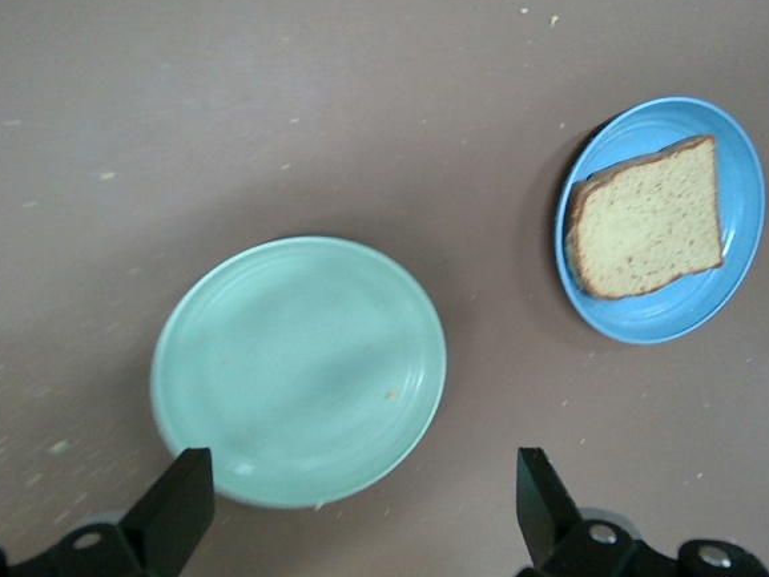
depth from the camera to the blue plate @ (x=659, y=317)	44.6 centimetres
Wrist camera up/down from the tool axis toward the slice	Up
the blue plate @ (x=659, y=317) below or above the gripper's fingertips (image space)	Above
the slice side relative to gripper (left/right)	Right
